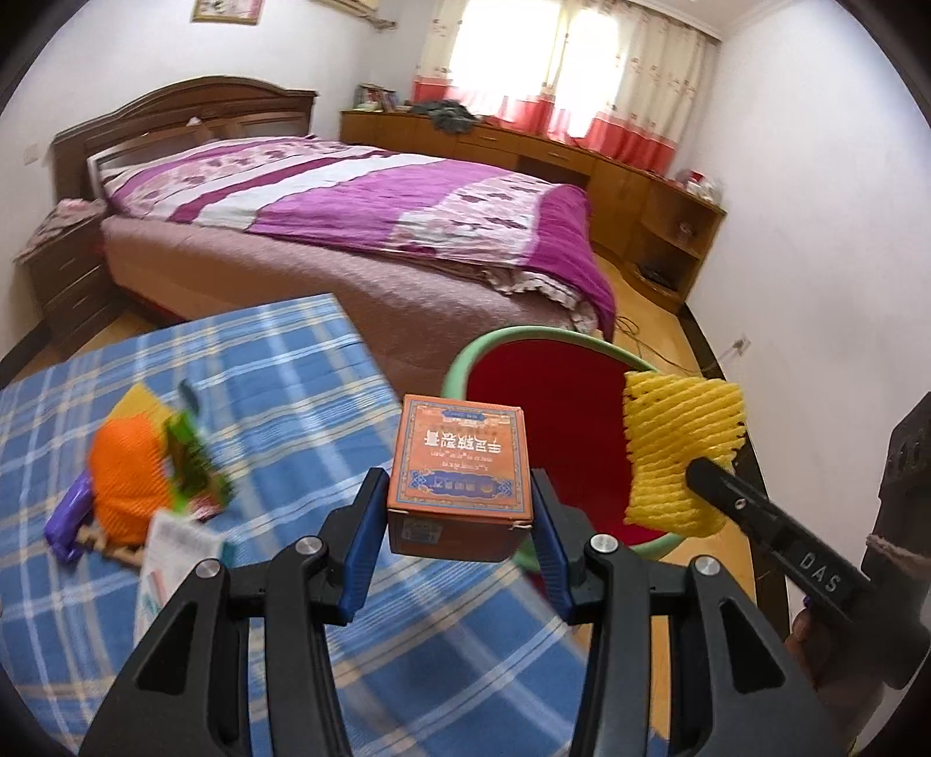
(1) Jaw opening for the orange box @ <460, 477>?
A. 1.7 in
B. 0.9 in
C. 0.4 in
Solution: A
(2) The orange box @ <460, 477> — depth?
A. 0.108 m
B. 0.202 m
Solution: A
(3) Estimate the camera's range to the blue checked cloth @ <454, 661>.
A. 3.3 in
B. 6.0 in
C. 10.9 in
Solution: B
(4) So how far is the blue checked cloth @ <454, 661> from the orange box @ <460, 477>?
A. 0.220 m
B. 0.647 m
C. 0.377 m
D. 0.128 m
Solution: D
